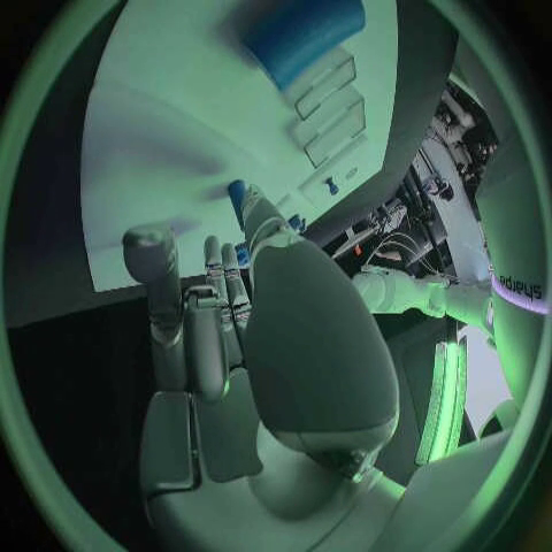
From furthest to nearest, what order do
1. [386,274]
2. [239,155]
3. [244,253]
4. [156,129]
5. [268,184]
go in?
[386,274] > [244,253] > [268,184] > [239,155] > [156,129]

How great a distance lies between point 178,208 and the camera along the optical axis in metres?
0.130

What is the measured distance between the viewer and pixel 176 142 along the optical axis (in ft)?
0.260

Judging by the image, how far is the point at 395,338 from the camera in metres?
2.296

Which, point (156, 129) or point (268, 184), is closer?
point (156, 129)

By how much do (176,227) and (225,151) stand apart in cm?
8.7

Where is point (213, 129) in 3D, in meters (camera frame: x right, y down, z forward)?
(-0.042, -0.084, 0.087)

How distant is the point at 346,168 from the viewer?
19.8 centimetres

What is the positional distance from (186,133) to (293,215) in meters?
0.208

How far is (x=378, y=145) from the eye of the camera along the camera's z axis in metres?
0.180

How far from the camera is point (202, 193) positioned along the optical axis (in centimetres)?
13.3

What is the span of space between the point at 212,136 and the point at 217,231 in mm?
119

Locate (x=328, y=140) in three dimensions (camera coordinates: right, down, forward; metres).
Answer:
(0.055, -0.106, 0.123)

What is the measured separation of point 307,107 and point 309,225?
293 mm

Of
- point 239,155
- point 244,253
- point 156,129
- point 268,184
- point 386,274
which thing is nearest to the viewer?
point 156,129

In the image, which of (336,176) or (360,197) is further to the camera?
(360,197)

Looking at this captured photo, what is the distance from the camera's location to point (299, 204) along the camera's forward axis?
0.244 metres

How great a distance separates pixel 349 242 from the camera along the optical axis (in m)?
1.608

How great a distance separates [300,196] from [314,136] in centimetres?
11.1

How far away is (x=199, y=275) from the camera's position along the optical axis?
0.296 metres

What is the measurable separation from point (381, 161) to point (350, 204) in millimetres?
149

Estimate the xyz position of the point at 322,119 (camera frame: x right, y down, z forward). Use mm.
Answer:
(43, -106, 101)
